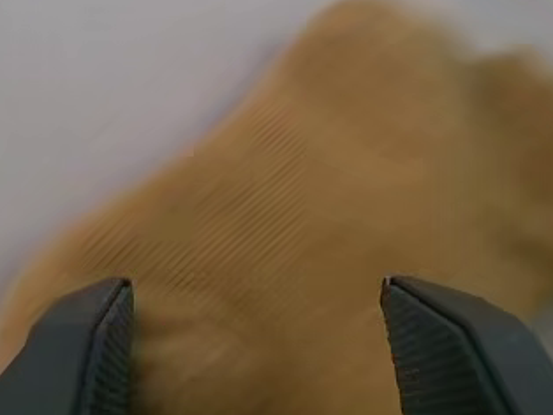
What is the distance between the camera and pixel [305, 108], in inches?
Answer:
6.6 in or so.
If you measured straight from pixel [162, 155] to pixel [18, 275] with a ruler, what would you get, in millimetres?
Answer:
43 mm
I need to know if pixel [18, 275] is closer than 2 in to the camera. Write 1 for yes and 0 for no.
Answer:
0
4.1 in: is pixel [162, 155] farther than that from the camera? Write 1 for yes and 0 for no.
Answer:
1
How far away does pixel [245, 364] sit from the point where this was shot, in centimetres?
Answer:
About 10.2 cm from the camera.
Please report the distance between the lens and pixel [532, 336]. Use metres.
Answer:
Looks like 0.078 m.
